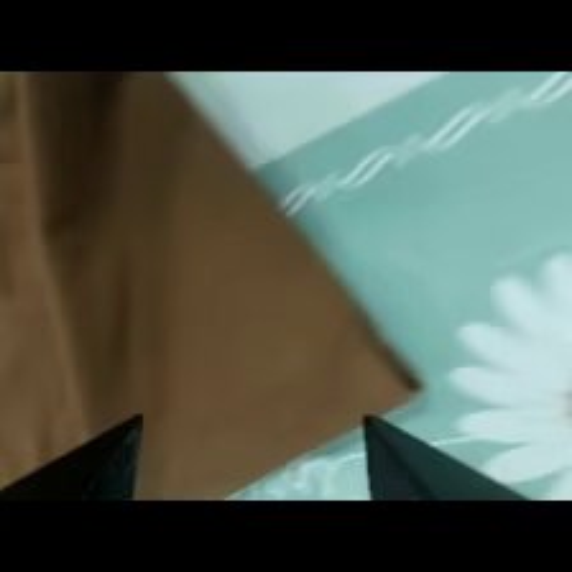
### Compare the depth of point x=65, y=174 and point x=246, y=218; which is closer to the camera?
point x=246, y=218

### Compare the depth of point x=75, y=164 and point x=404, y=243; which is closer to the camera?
point x=404, y=243

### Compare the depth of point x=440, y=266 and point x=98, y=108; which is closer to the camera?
point x=440, y=266

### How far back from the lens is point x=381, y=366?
24.9 centimetres

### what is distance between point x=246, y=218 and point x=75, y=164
9.7 centimetres

